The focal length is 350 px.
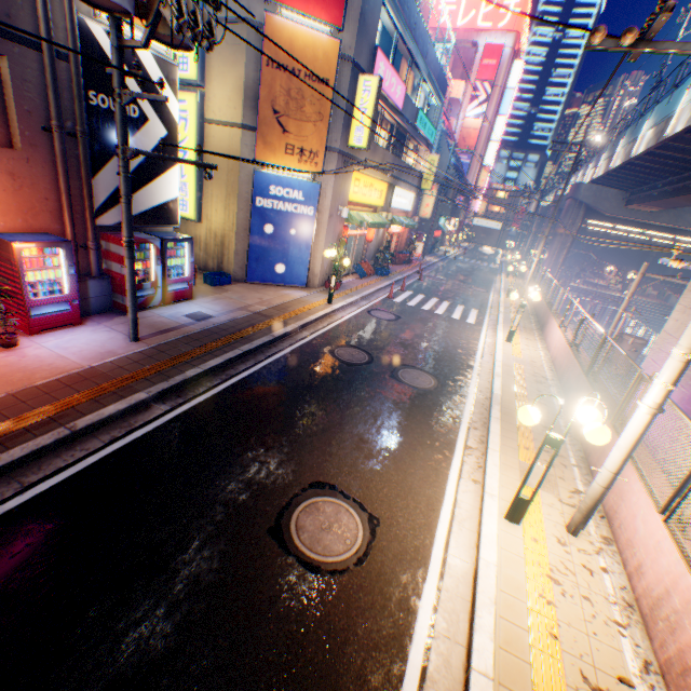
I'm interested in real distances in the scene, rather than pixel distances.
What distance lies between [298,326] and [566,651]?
31.1 ft

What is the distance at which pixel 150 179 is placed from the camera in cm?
983

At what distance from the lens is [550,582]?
15.0 ft

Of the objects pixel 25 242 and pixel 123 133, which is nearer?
pixel 123 133

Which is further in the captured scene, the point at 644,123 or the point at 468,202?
the point at 468,202

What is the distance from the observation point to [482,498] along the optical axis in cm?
590

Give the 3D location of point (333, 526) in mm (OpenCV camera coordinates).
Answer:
(-180, 2621, 5008)

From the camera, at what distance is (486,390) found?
395 inches

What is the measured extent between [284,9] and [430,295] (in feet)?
46.1

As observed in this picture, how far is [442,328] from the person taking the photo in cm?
1480

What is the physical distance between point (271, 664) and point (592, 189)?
132 ft

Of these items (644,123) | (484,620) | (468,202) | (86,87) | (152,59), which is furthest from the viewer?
(468,202)

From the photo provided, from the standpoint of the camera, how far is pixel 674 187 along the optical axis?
69.4ft

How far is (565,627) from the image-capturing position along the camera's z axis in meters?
4.09

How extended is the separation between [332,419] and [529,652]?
4629 mm

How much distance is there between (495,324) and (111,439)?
53.0 feet

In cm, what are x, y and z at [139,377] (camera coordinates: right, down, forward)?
(-424, 66, 712)

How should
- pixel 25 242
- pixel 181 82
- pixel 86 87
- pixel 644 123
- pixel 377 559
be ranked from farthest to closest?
pixel 644 123, pixel 181 82, pixel 86 87, pixel 25 242, pixel 377 559

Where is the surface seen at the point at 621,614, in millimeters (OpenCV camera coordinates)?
(3481, 3399, 4359)

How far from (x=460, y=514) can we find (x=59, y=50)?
39.9 feet

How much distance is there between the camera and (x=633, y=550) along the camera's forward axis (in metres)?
4.89

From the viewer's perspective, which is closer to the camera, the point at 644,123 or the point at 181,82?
the point at 181,82

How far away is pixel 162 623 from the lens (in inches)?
141
